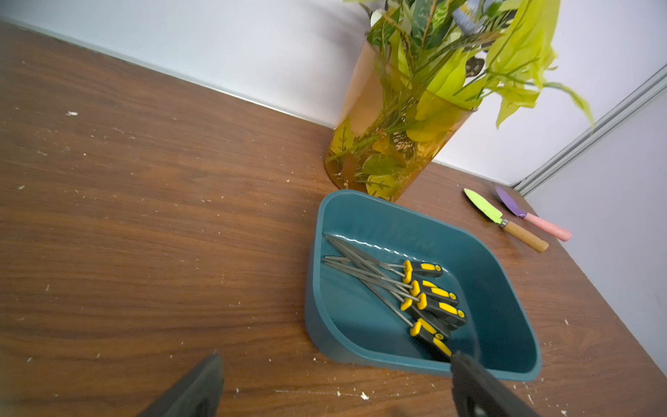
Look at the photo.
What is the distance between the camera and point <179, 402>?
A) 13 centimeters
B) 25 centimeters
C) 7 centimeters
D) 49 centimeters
C
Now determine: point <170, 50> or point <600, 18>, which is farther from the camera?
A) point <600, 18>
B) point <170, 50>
A
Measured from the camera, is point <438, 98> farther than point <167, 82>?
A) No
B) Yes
A
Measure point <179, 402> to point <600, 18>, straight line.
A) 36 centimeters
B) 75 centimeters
B
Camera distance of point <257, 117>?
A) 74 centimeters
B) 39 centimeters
B
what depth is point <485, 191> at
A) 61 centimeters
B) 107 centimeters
A
